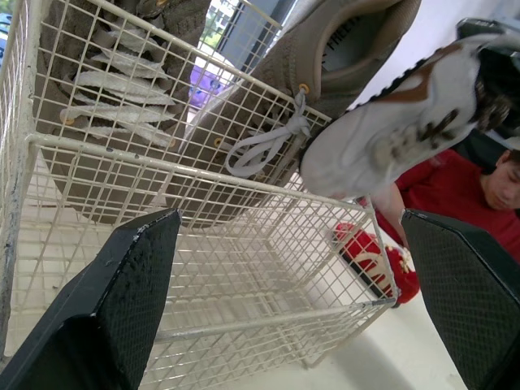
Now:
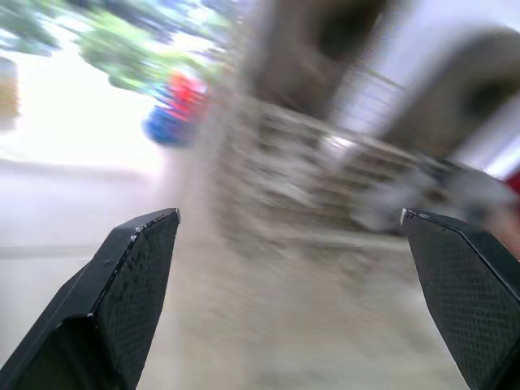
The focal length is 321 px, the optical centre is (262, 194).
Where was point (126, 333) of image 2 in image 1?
on the gripper
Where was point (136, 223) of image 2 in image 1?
on the gripper
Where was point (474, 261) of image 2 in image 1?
on the gripper
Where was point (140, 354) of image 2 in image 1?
on the gripper
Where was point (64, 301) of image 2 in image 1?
on the gripper
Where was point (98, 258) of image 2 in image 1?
on the gripper
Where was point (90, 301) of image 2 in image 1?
on the gripper
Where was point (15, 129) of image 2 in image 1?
out of view
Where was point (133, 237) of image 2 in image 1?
on the gripper
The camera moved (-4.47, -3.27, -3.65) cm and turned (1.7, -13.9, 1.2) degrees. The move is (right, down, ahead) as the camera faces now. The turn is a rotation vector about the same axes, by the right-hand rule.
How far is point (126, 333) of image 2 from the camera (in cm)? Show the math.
In image 1: it moves with the camera, so can't triangulate
Depth by eye ≈ 6.5 cm
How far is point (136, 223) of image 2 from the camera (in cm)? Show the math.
In image 1: it moves with the camera, so can't triangulate
Depth by eye ≈ 7.9 cm
